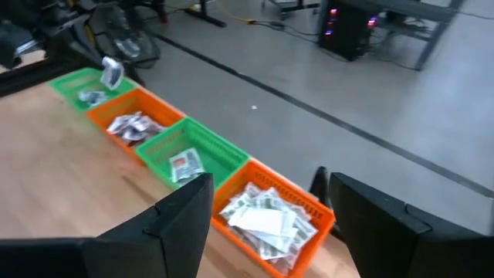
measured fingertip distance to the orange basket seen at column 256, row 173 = 281 mm
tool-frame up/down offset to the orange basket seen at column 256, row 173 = down by 131 mm
